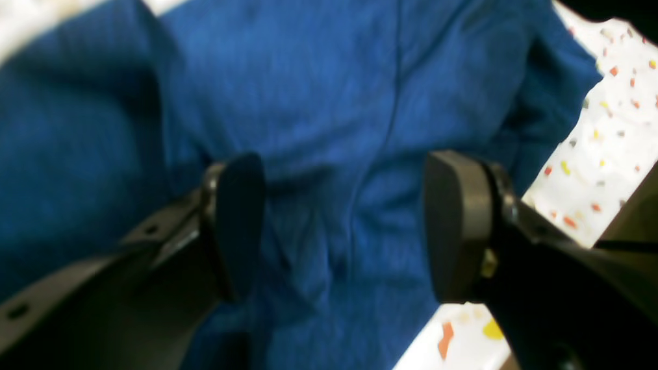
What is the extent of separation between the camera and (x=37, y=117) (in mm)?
124

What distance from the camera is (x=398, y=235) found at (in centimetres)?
16.9

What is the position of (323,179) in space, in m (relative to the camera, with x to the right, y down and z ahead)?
(-0.002, -0.002, 0.152)

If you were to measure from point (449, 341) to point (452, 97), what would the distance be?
129 millimetres

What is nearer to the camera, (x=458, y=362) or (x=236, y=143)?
(x=236, y=143)

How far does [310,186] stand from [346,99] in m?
0.043

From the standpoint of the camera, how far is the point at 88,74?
133 millimetres

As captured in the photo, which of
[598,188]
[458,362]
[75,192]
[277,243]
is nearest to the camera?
[75,192]

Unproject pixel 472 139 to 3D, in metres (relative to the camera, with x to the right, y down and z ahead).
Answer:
(0.072, -0.023, 0.173)

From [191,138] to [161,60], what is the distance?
0.031 m

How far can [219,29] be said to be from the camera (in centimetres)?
15.5

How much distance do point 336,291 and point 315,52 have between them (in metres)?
0.110

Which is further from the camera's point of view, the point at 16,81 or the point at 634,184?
the point at 634,184

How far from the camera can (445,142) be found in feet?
0.547

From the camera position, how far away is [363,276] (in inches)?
6.38

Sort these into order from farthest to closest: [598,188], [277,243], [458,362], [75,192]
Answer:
[598,188] → [458,362] → [277,243] → [75,192]

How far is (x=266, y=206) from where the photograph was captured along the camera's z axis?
152mm

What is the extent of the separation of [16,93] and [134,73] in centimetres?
3.6

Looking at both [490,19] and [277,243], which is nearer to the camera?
[277,243]

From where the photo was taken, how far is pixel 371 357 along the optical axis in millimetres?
164

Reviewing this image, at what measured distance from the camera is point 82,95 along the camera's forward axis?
0.132 meters

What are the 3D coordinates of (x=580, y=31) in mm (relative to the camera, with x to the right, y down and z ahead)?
(220, -134, 297)

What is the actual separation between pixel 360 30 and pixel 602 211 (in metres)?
0.224
